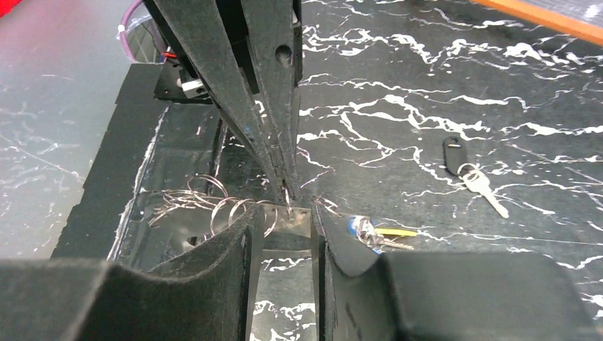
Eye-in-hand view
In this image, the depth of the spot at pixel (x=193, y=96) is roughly 34 centimeters.
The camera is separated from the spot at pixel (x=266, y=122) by 16 centimeters.
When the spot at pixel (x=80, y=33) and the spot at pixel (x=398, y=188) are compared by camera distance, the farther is the spot at pixel (x=80, y=33).
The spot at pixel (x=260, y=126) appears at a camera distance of 15 centimeters.
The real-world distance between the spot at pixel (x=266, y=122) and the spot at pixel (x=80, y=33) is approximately 41 centimeters.
